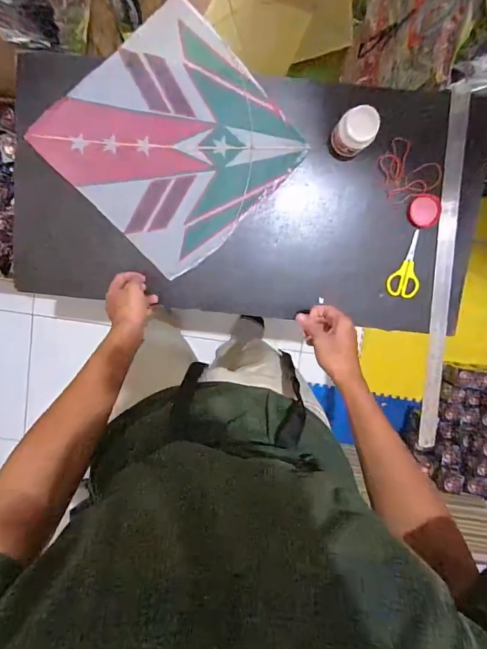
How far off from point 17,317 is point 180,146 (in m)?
1.285

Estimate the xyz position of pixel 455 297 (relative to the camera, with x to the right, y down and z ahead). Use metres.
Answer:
(0.372, -0.049, 0.704)

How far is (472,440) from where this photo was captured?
4.226 feet

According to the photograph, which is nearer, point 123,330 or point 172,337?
point 123,330

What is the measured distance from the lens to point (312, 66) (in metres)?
1.220

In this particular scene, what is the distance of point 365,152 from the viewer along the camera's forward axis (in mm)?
671

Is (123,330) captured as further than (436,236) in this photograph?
No

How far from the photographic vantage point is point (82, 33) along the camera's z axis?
2.224 ft

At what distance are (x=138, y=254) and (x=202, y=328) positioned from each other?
74.5 cm

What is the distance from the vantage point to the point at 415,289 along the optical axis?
0.699 m

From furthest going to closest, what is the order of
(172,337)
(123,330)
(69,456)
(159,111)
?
1. (172,337)
2. (159,111)
3. (123,330)
4. (69,456)

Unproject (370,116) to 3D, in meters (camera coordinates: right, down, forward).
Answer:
(0.185, -0.305, 0.576)

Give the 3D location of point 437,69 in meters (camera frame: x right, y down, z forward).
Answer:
(0.336, -0.443, 0.684)

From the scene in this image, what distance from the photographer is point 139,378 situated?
0.837 meters

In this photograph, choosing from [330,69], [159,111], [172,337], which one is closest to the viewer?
[159,111]

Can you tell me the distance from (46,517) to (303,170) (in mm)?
610

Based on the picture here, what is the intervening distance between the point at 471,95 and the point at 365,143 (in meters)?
0.226

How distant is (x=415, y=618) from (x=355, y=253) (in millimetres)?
568

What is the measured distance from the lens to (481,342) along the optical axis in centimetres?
149.2

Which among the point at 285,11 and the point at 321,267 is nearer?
the point at 321,267

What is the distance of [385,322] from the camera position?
0.710 metres

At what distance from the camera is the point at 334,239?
27.26 inches

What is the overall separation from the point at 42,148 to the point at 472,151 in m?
0.705
